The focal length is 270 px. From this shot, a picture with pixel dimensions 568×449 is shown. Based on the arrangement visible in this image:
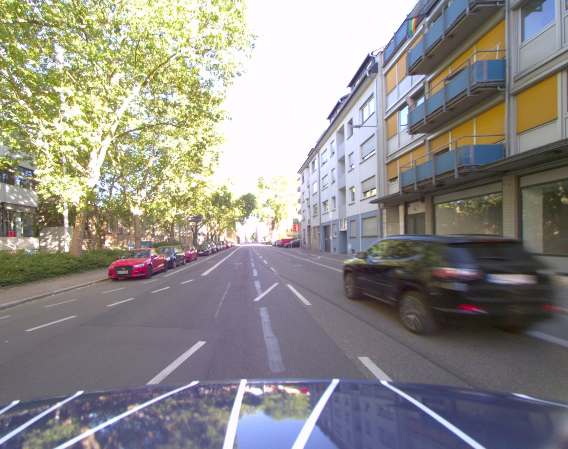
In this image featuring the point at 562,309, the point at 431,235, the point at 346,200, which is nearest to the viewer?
the point at 562,309

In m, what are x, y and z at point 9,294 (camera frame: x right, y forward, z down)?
(-9.61, 8.05, 2.41)

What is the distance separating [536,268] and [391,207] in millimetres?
15306

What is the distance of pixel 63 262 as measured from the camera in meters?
11.8

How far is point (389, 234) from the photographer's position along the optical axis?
18042 millimetres

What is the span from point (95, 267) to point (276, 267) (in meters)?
10.5

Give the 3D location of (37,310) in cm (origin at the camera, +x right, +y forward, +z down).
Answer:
(-689, 653, 238)

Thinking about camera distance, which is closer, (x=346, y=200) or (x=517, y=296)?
(x=517, y=296)

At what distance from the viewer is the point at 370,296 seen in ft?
19.9

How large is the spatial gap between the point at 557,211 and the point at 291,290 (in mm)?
13945

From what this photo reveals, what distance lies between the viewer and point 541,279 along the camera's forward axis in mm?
3194

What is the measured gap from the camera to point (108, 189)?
119ft

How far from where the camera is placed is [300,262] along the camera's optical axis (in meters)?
20.1

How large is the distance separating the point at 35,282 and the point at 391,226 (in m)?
18.7

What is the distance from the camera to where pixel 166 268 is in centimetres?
1431

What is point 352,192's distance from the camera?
24389 millimetres

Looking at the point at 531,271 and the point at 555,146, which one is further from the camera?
the point at 555,146

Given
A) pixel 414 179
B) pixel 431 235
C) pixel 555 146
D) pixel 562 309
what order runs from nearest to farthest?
pixel 562 309 < pixel 555 146 < pixel 414 179 < pixel 431 235

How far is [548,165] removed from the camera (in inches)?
360

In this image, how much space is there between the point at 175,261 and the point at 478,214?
53.2 ft

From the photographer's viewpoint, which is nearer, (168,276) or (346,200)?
(168,276)

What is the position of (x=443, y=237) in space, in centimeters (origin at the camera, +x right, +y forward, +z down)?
(730, 1407, 68)

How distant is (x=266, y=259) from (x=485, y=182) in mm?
15033
